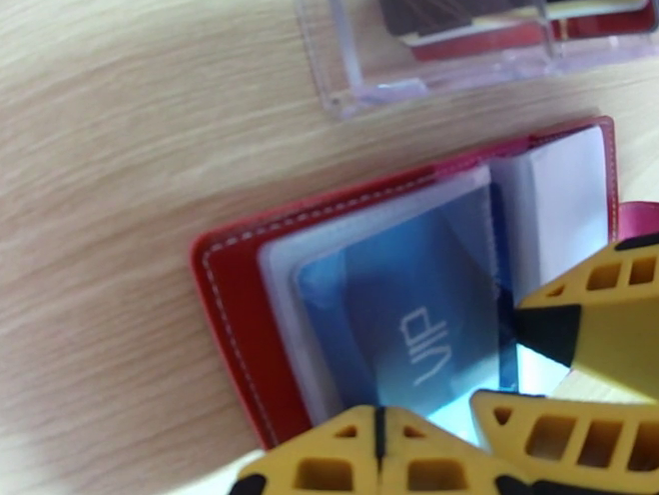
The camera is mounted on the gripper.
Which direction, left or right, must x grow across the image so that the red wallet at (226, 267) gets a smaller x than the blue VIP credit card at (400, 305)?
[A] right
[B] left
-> A
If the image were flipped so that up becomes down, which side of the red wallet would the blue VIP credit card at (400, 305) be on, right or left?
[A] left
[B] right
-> B
